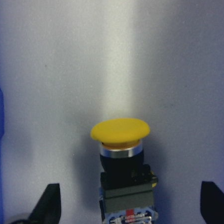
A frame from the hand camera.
I'm trying to aim at the yellow button at 122,150 — tell me the sideways and up/down shift. (Unit: cm) Tell me briefly.
Approximately 0.6cm left and 3.2cm up.
please estimate depth for the yellow button at 122,150
(Unit: cm) Tell me briefly.
About 14.1cm from the camera.
